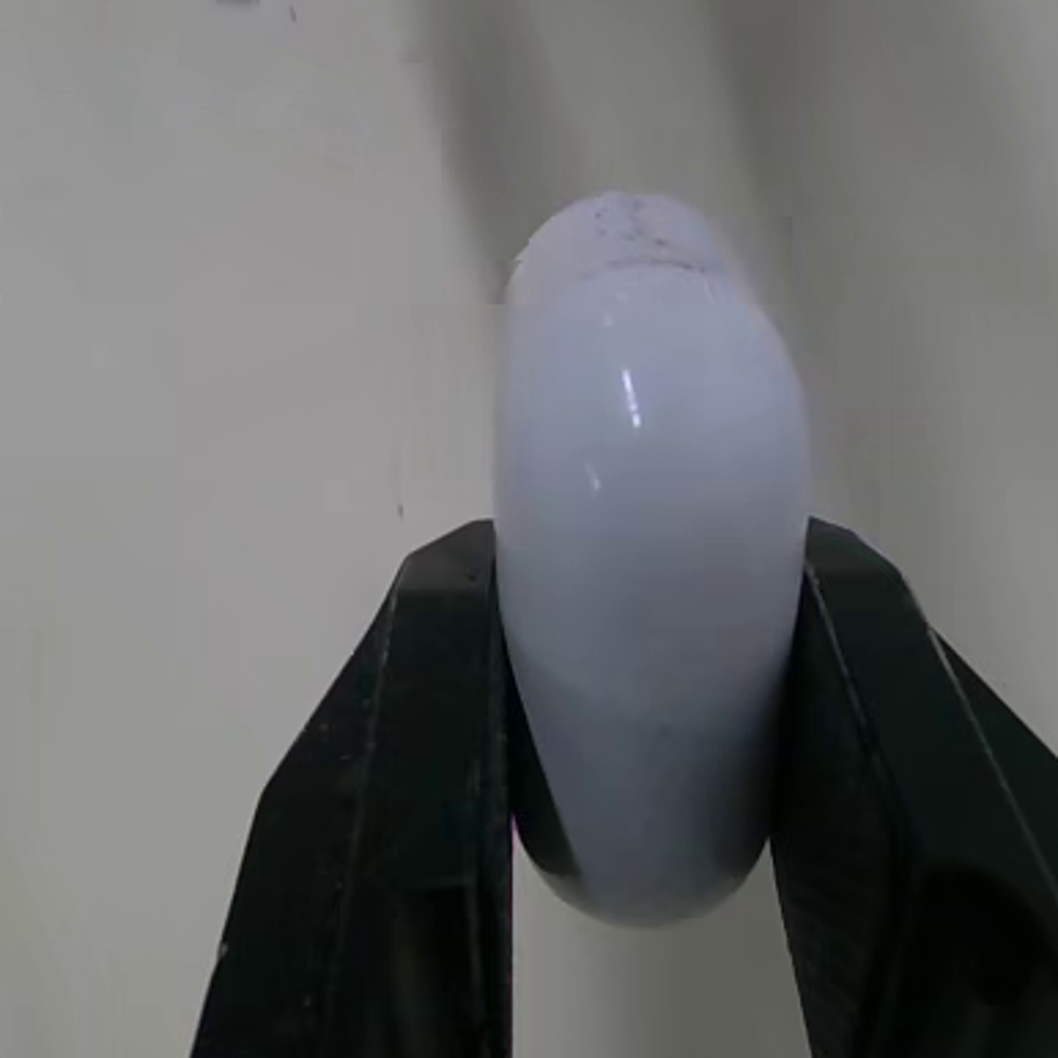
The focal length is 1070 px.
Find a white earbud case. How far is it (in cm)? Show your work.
Location: (642, 522)
Edge pixels: (497, 559), (804, 559)
Apparent size = 804 − 497 = 307 px
Actual size ≈ 2.0 cm
Depth = focal length × actual size / apparent size = 1070 × 2.0 / 307 = 7.0 cm
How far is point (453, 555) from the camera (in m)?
0.078
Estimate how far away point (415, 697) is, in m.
0.065
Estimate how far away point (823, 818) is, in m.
0.066
